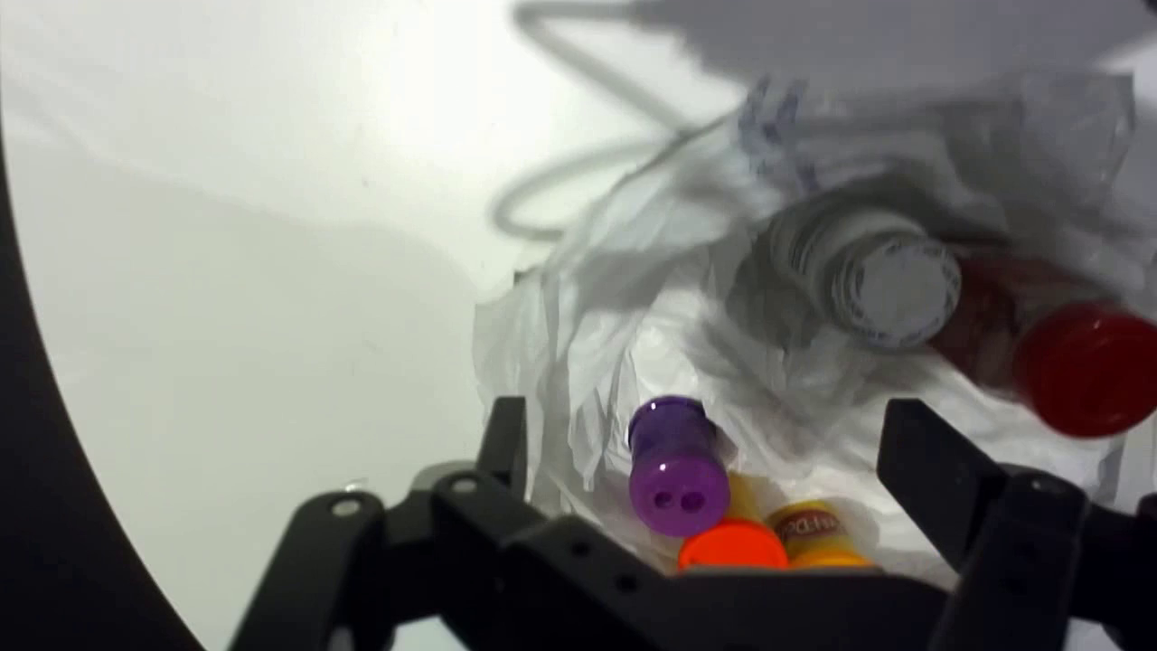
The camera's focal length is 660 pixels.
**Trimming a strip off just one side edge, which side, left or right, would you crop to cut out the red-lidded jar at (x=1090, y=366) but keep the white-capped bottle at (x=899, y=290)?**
right

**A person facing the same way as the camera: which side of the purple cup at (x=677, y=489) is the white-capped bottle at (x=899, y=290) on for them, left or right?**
right

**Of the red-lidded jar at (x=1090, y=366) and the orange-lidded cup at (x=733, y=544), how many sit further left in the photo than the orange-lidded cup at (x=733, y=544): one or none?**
none

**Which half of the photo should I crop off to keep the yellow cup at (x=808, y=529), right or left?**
left

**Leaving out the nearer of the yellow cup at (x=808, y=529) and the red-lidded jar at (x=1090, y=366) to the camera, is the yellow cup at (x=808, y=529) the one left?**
yes

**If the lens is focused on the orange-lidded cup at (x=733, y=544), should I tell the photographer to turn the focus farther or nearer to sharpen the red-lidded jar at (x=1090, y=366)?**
nearer

